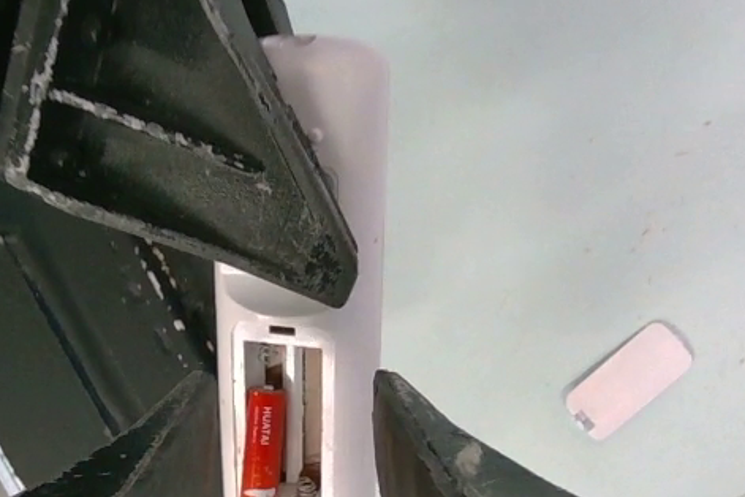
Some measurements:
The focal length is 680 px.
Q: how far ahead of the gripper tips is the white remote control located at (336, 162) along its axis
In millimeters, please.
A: That'd be 44 mm.
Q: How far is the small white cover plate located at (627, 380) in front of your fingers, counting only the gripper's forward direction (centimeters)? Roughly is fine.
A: Close to 9 cm.
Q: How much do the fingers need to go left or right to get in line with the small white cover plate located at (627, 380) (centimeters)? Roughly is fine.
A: Should be 16 cm to the right.
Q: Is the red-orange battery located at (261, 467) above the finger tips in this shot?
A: No.
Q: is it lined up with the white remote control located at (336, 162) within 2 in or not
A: Yes.
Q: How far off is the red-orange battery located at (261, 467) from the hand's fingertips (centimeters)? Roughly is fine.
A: roughly 4 cm
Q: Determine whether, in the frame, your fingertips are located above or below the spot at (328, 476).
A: The fingertips appear above the spot at (328, 476) in the frame.
